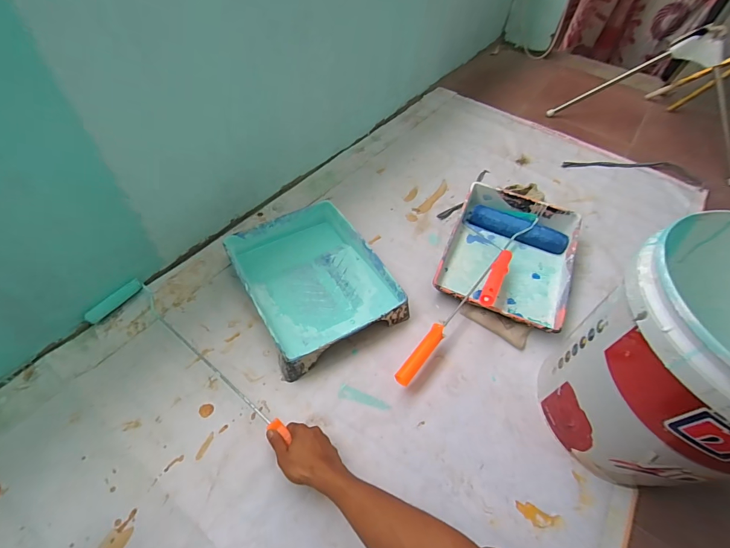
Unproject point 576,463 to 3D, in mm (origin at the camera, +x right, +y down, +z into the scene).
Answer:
(353, 317, 598)

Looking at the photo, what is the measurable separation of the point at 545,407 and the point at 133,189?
82.9cm

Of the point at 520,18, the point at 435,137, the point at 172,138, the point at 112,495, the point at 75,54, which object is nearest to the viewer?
the point at 75,54

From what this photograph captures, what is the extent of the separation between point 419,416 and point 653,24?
1.863m

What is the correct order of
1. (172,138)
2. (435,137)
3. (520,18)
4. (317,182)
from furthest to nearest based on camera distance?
(520,18), (435,137), (317,182), (172,138)

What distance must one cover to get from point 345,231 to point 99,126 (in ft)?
1.598

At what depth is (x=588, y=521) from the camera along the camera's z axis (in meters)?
0.552

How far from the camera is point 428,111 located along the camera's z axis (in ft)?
4.005

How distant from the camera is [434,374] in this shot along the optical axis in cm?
69.8

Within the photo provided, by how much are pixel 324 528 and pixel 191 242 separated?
0.621 meters

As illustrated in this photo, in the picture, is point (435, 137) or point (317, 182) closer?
point (317, 182)

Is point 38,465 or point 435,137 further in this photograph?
point 435,137

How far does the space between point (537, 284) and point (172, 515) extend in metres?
0.794

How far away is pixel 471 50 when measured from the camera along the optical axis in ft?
4.491

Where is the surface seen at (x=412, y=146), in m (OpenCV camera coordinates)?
(0.148, -0.395, 1.109)

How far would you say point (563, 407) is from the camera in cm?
58.7

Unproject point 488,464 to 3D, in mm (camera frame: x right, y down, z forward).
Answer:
(205, 315, 594)

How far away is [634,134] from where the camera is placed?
46.77 inches

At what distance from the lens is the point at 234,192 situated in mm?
846

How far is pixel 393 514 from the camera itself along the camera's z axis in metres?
0.407

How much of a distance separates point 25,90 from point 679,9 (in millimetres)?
2059

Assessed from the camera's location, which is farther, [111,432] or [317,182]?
[317,182]

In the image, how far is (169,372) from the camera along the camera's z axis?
65.5 cm
